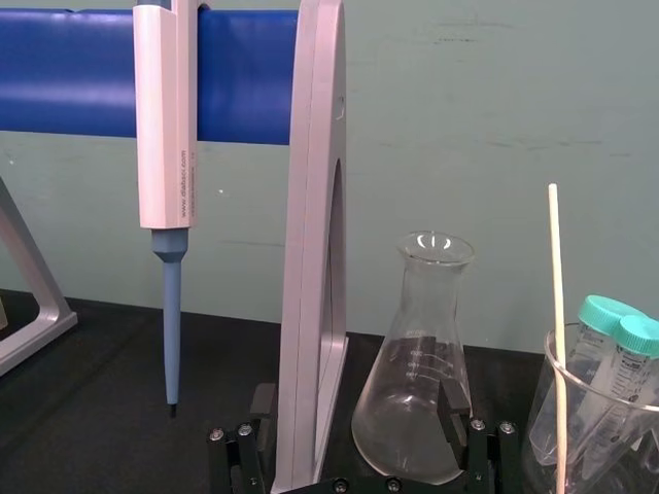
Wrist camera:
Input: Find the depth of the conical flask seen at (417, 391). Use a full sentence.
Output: The distance from the camera to the conical flask seen at (417, 391) is 22.8 centimeters.
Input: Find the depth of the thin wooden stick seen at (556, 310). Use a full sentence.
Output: The distance from the camera to the thin wooden stick seen at (556, 310) is 24.9 centimeters.
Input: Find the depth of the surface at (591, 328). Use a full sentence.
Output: The distance from the camera to the surface at (591, 328) is 23.3 centimeters.
